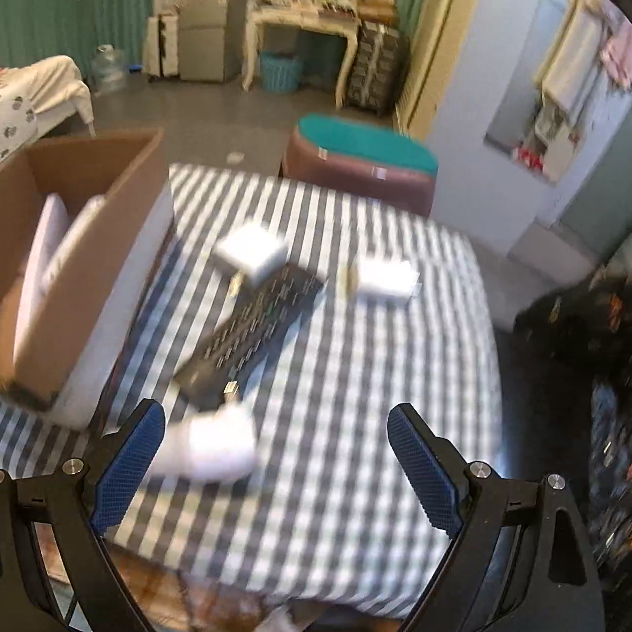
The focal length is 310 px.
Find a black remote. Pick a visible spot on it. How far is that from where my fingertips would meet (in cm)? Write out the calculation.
Where the fingertips would meet: at (279, 403), depth: about 12.9 cm
Black remote: at (226, 356), depth: about 21.6 cm
Ahead = object depth - fingertip depth = 21.6 - 12.9 = 8.7 cm
Right of the fingertips: about -3.7 cm
Down from the fingertips: about -1.0 cm
Distance = sqrt(ahead^2 + right^2 + down^2) = sqrt(8.7^2 + (-3.7)^2 + (-1.0)^2) = 9.5 cm
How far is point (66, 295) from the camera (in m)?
0.134
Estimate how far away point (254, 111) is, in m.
1.581
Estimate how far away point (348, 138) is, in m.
0.543
